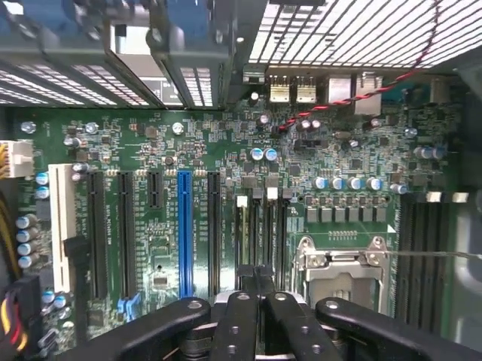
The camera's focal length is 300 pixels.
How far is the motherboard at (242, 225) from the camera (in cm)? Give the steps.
Physical span ~ 27.3 cm
Endpoints: (18, 230), (398, 222)
Span in pixels = sqrt((398 - 18)**2 + (230 - 222)**2) = 380 px
Distance from the camera = focal length * physical span / span in pixels = 300 * 27.3 / 380 = 21.6 cm
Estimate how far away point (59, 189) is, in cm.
19.1
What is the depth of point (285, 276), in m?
0.22
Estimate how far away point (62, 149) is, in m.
0.20
